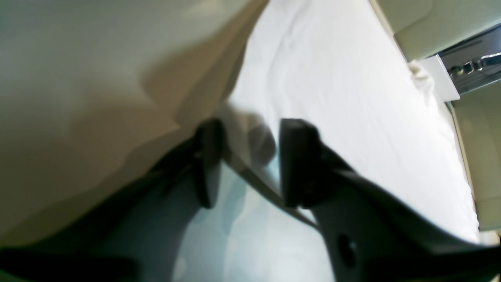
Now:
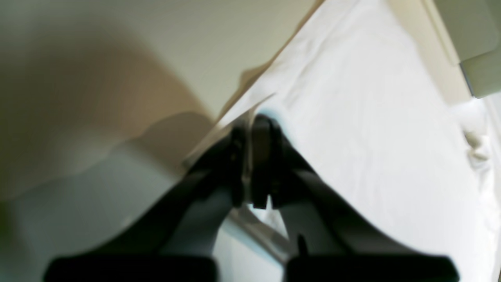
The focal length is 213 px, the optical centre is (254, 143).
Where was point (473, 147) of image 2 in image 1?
[414, 73]
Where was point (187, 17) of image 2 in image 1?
out of view
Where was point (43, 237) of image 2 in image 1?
out of view
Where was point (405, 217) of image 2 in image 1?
[380, 96]
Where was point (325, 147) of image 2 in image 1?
[311, 15]
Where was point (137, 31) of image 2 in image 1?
out of view
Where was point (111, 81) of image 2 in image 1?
out of view
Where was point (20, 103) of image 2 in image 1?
out of view
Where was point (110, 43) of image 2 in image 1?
out of view
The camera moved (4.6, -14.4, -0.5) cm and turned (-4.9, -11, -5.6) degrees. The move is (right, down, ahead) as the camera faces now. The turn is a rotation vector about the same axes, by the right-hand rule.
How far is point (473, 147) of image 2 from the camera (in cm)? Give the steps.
Match in image 1: (414, 73)
Lens distortion: small
Without the rotation = (414, 73) rotated by (4.9, 11, 5.6) degrees = (507, 58)
Disparity in y = 58 - 147 = -89 px
Pixels from centre = 58 - 143 = -85 px
Depth = (focal length · move down - pixels from centre · move ahead) / disparity = (213 · (-14.4) - (-85) · (-0.5)) / (-89) = (-3067.2 - 42.5) / (-89) = -3109.7 / (-89) = 34.9 cm
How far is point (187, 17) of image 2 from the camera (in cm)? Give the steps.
Match in image 1: out of view, so can't triangulate
Depth by eye ≈ 15.8 cm
